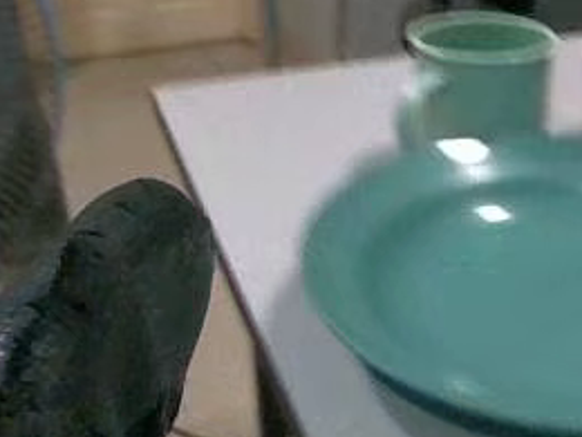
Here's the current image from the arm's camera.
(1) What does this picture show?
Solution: It shows a blurry close view of a pale table holding tableware in green shades, with a dark gripper finger at the lower left.
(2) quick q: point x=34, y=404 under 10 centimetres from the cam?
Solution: yes
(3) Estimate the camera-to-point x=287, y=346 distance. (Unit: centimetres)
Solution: roughly 36.8 centimetres
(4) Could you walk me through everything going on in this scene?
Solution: A shiny teal dish and a green mug sit close together on a pale tabletop. A dark, rounded gripper finger reaches in from the lower left, just beyond the table's edge. Behind the table there is a beige floor, and the whole view is rather blurry.
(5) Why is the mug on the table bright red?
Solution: It isn't red; it's green.
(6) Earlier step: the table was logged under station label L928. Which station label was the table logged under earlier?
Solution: The table was logged under station label L928.
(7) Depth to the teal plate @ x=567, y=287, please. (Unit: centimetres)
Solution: roughly 37.8 centimetres
